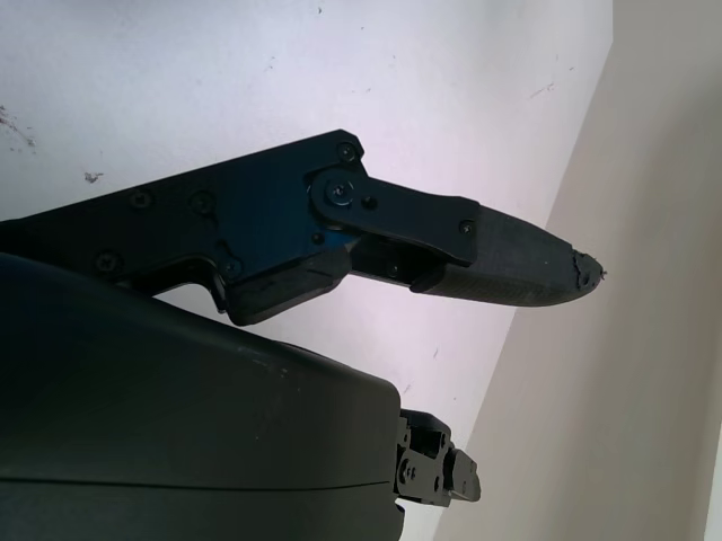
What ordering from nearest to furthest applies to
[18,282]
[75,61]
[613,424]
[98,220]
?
[18,282]
[98,220]
[75,61]
[613,424]

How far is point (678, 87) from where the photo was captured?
70.6 cm

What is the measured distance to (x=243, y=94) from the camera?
0.651 ft

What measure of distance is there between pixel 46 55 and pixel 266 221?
0.396ft

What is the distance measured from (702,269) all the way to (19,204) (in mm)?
775

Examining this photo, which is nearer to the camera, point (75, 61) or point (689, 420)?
point (75, 61)

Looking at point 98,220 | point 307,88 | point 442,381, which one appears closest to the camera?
point 98,220

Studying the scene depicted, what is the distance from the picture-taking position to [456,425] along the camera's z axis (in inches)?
20.02

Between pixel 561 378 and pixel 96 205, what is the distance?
658 millimetres

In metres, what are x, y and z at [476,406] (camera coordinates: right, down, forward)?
(0.132, 0.168, 0.552)

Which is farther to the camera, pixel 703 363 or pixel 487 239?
pixel 703 363

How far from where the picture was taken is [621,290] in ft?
2.130

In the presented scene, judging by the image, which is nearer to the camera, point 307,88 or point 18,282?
point 18,282

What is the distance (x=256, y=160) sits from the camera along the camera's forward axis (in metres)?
0.081

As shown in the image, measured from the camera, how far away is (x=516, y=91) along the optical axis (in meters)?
0.443

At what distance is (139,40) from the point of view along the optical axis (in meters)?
0.160

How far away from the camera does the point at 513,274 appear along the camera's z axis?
0.095 m

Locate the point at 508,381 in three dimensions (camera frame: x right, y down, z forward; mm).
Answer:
(197, 157, 632)

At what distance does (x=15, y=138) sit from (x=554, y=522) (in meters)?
0.681

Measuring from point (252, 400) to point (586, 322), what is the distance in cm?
66.7

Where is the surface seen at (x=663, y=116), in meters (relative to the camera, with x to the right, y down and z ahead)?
(0.470, -0.248, 0.703)

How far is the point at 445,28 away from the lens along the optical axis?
1.043 feet

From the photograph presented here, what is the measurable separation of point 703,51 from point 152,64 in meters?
0.871
